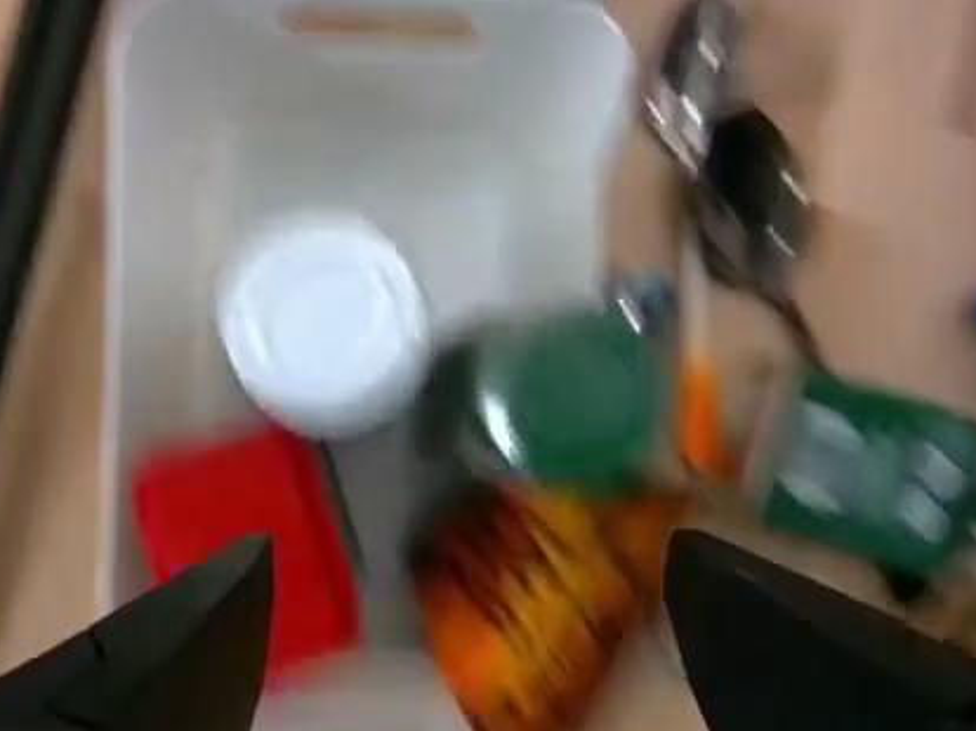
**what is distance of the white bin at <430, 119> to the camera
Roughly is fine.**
28 centimeters

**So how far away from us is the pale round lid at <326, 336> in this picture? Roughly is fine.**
17 centimeters

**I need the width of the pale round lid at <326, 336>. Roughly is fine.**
4 centimeters

